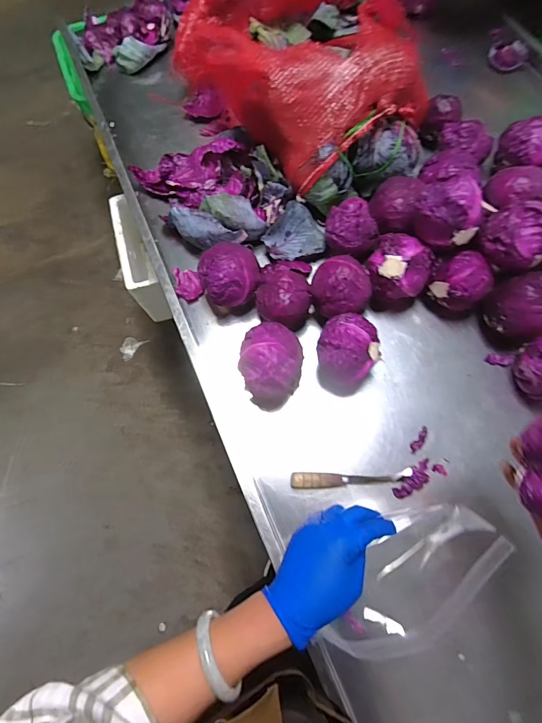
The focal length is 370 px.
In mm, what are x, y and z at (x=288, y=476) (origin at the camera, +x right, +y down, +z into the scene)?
(31, 202, 652)

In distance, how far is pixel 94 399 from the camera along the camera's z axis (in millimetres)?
1496

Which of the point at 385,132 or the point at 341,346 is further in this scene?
the point at 385,132

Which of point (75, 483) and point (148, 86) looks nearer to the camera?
point (148, 86)

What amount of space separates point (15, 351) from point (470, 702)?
1.803 meters

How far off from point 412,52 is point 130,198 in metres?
0.616

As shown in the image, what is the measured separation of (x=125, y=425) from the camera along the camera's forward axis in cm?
146.0

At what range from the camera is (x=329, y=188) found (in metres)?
0.753

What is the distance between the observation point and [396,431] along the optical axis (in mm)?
680

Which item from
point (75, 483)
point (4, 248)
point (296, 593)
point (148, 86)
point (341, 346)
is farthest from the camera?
point (4, 248)

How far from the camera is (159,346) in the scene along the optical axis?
5.159 feet

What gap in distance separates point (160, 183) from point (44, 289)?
3.756 ft

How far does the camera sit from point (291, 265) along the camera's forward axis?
760mm

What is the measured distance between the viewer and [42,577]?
1.256 meters

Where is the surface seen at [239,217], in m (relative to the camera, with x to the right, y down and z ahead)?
(-0.063, -0.283, 0.736)

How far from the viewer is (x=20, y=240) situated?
69.21 inches

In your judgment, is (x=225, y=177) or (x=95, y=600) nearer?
(x=225, y=177)

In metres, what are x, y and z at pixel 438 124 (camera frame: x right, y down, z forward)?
(0.369, -0.524, 0.822)

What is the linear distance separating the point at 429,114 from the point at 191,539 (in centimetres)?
140.5

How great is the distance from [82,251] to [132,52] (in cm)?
96.2

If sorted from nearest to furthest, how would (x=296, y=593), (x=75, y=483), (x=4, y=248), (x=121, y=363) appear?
(x=296, y=593)
(x=75, y=483)
(x=121, y=363)
(x=4, y=248)

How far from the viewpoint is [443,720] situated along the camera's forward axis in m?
0.527

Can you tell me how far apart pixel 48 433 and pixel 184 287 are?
1.035 meters
